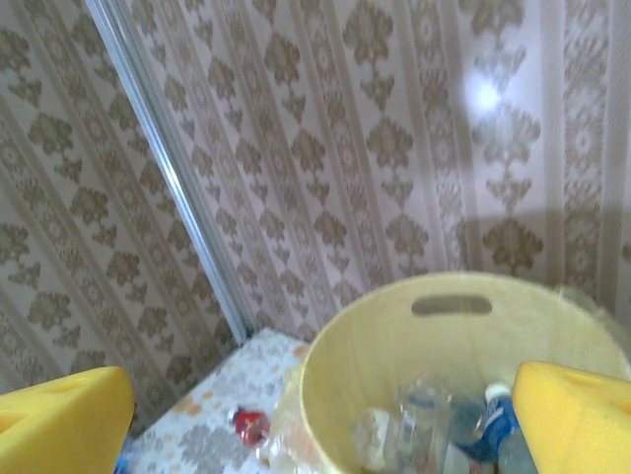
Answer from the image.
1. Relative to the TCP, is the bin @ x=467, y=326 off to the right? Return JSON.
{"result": true}
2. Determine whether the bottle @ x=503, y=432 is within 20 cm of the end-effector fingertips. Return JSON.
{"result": false}
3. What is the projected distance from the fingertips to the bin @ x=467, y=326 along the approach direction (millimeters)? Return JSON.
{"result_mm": 294}
